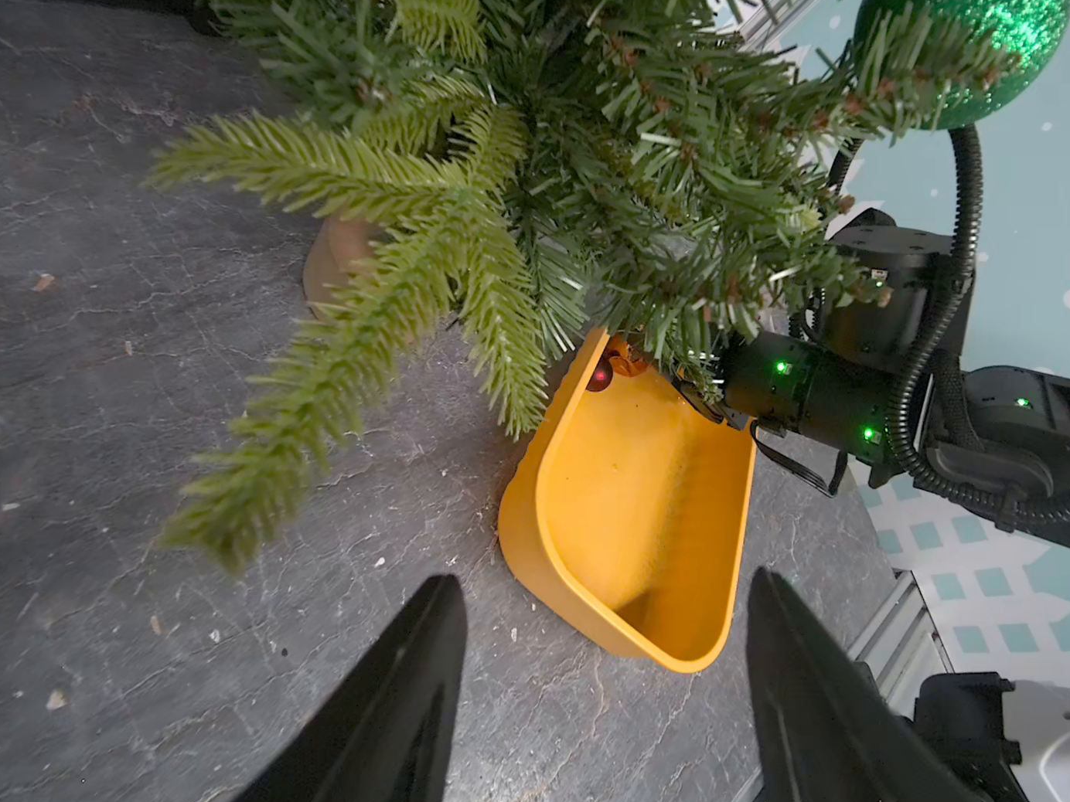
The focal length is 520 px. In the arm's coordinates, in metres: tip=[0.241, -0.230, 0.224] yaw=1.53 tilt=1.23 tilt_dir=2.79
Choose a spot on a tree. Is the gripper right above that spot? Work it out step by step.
Tree: at (567, 145)
Spot straight below the gripper: (277, 725)
Gap right in the picture: about -0.014 m (measured in the arm's xy plane; from this camera angle, the point appears right of the landing spot)
Gap up in the picture: about 0.140 m
Picture right, in the arm's axes = (cos(yaw), sin(yaw)) = (cos(1.53), sin(1.53)) = (0.041, 0.999)
Picture up, in the arm's axes = (-sin(yaw), cos(yaw)) = (-0.999, 0.041)
Move = gap right * picture right + gap up * picture up = -0.014 * (0.041, 0.999) + 0.140 * (-0.999, 0.041) = (-0.140, -0.008) m
Goal = tip + move = (0.241, -0.230) + (-0.140, -0.008) = (0.101, -0.238) m
Distance to move = sqrt((-0.140)^2 + (-0.008)^2) = 0.140 m
Lined up (within 0.02 m)? 0.140 >= 0.02, so no
